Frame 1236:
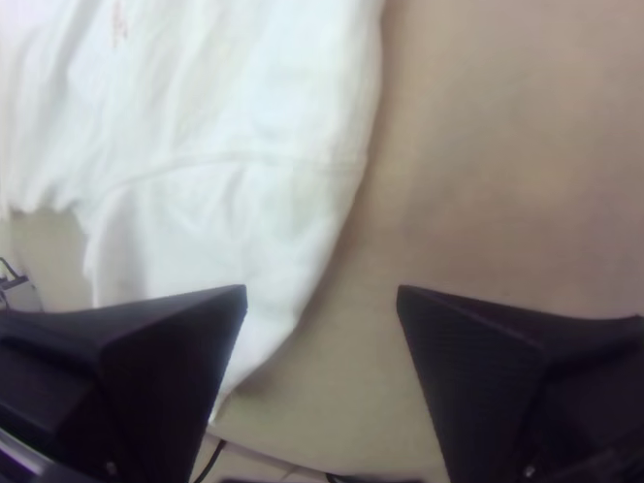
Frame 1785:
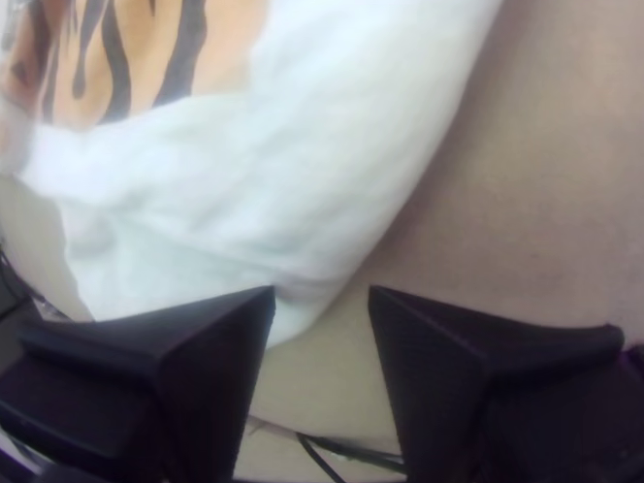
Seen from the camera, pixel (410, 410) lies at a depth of 7.8 centimeters.
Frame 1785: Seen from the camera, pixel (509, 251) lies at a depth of 10.6 centimeters.
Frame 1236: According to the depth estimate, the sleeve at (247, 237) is 15.4 centimeters from the camera.
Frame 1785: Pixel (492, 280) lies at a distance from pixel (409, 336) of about 5.6 centimeters.
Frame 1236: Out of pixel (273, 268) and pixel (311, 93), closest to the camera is pixel (311, 93).
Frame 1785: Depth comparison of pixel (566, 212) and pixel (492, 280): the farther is pixel (492, 280).
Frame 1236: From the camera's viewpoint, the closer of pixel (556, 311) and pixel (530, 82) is pixel (530, 82).
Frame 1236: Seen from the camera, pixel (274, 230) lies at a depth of 14.6 centimeters.
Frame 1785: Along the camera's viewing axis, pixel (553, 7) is 6.6 centimeters out.
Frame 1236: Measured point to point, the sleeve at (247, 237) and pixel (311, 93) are 7.3 centimeters apart.
